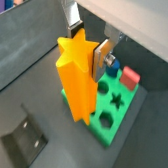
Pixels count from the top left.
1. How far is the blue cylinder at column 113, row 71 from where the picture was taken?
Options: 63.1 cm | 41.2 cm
41.2 cm
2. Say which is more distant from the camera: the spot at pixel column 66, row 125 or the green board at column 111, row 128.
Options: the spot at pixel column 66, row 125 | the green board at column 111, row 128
the spot at pixel column 66, row 125
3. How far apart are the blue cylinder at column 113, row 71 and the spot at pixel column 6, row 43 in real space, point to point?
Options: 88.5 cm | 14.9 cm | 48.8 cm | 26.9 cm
48.8 cm
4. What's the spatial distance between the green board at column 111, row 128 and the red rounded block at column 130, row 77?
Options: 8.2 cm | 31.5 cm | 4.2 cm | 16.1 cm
16.1 cm
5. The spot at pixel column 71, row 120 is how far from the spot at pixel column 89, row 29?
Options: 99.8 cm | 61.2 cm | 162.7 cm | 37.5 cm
37.5 cm
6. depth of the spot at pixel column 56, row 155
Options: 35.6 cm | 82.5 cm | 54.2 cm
35.6 cm
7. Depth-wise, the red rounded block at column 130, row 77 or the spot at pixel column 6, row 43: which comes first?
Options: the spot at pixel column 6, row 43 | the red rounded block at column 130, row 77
the red rounded block at column 130, row 77
